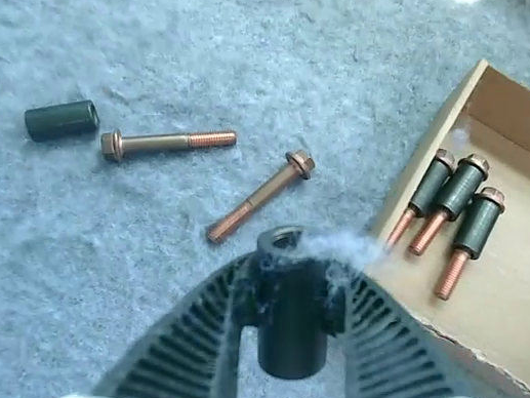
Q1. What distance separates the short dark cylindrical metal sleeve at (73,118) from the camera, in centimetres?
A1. 25.8 cm.

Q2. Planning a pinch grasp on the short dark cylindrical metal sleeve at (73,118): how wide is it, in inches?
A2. 0.7 in.

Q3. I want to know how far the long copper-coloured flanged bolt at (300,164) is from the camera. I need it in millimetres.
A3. 272 mm.

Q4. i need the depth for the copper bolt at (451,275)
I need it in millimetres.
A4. 270 mm.

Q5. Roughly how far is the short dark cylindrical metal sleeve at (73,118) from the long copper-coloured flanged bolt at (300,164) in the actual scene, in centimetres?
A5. 12.9 cm.

